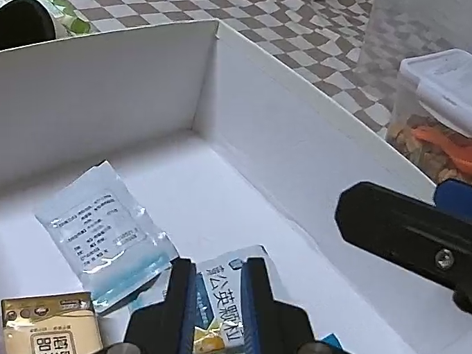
I need the width of the blue packet located at 102,231.
roughly 2.5 in
Which lies at the greater depth: the blue packet located at 102,231 or the white box located at 233,149?
the white box
how far apart the blue packet located at 102,231 and the white box located at 233,149
roughly 5.7 in
